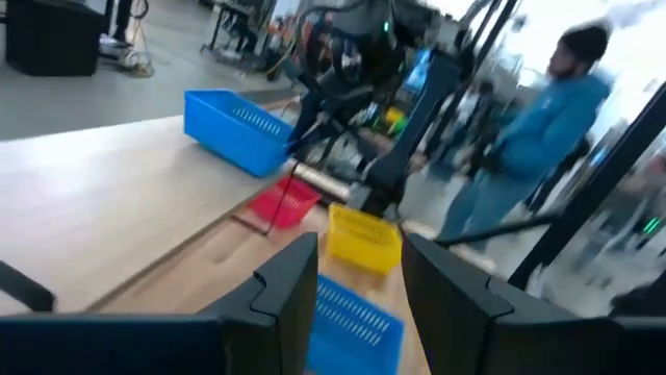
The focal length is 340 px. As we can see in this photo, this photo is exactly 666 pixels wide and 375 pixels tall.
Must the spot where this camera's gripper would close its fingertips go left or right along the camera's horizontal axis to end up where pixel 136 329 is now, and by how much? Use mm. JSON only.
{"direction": "left", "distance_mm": 30}

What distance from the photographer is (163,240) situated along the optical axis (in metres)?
0.28

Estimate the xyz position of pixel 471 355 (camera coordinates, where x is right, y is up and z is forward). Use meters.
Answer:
(0.027, -0.032, 0.066)

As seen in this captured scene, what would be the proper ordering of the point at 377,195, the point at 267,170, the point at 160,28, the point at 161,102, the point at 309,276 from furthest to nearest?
the point at 160,28 → the point at 161,102 → the point at 377,195 → the point at 267,170 → the point at 309,276

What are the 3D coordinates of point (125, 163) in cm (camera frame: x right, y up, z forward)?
(-22.6, 3.0, 36.0)

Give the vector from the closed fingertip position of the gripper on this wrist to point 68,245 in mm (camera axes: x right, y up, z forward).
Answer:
(-203, -20, 130)

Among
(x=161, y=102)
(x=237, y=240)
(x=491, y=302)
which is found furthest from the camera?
(x=161, y=102)

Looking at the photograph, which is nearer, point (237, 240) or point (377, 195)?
point (237, 240)

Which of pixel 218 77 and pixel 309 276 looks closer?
pixel 309 276

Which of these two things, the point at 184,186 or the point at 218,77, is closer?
the point at 184,186

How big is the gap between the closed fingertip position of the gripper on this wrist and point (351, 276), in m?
0.52

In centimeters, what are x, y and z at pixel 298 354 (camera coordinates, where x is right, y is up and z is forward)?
(-0.8, -3.7, 7.5)

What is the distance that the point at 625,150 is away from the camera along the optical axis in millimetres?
605

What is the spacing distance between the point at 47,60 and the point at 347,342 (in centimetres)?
282.4

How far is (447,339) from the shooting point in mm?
75

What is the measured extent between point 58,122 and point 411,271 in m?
2.52

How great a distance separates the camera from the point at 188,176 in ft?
1.27

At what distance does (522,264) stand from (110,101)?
8.920 feet

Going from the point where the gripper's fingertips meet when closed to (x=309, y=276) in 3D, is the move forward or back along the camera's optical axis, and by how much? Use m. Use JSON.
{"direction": "back", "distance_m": 0.025}

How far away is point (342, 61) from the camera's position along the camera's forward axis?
1.404 ft

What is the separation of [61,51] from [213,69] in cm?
160.1

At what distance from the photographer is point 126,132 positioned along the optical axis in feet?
1.37

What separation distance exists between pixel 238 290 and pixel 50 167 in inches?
13.35

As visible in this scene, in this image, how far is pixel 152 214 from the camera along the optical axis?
0.31m

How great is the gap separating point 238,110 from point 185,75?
3.24 m

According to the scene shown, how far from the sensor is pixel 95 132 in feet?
1.27

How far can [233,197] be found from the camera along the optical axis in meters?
0.39
